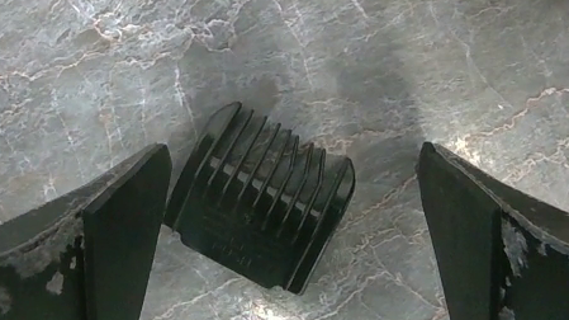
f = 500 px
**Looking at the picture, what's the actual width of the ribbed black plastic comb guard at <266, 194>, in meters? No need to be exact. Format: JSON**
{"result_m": 0.05}

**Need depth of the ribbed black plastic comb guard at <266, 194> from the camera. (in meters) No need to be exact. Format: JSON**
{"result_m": 0.14}

